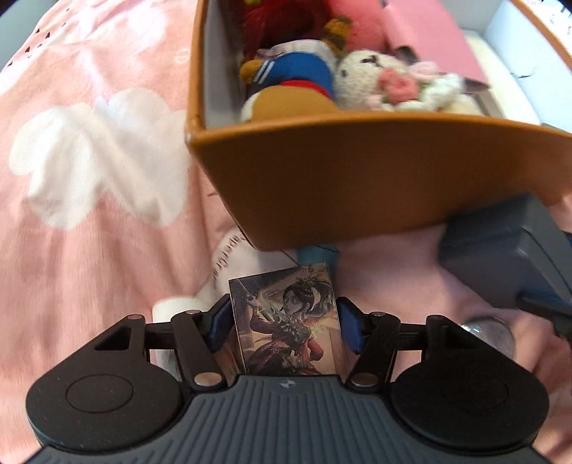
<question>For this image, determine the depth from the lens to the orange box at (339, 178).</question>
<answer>7.6 centimetres</answer>
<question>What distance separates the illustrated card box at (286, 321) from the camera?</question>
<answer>12.8 centimetres</answer>
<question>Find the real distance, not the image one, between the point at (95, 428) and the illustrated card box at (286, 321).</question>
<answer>10.2 centimetres</answer>
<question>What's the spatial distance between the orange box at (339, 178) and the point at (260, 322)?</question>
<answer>8.4 centimetres</answer>
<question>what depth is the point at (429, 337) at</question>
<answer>7.7 centimetres</answer>
